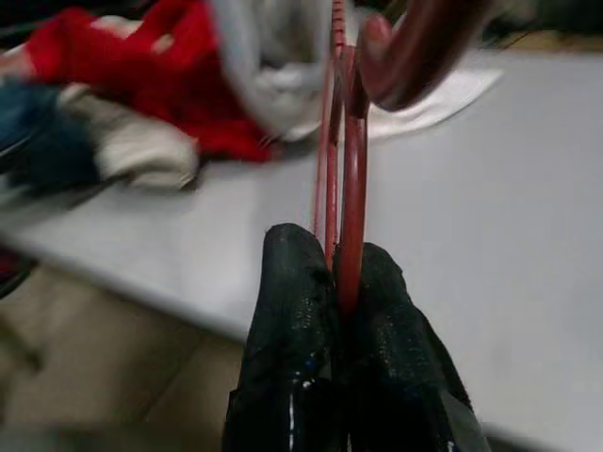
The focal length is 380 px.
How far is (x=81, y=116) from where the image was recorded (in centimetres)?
36.3

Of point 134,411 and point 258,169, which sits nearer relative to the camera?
point 258,169

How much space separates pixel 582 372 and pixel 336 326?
0.17 m

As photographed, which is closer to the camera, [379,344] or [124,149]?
[379,344]

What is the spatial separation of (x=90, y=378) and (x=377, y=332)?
1048 mm

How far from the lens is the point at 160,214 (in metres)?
0.33

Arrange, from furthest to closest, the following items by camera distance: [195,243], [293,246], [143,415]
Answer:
[143,415]
[195,243]
[293,246]

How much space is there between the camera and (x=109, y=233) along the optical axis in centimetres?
31.7

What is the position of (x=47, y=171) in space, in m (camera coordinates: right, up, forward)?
(-0.243, 0.050, 0.361)

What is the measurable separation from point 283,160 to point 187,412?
708 millimetres

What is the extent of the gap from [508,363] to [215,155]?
316mm

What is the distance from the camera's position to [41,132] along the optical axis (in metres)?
0.34

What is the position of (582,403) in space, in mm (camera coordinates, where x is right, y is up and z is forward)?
(122, -78, 163)

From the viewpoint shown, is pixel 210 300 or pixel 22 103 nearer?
pixel 210 300

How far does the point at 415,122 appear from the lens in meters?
0.42

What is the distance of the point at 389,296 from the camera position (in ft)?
0.22

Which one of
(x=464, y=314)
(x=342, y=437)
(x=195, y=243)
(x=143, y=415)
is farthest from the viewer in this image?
(x=143, y=415)

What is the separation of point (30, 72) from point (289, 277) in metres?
0.42

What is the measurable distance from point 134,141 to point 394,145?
0.25 metres

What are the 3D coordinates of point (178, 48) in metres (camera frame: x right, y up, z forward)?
(-0.144, 0.206, 0.443)

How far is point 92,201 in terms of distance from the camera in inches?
14.11

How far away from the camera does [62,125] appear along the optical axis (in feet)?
1.15

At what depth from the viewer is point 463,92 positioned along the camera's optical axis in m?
0.47
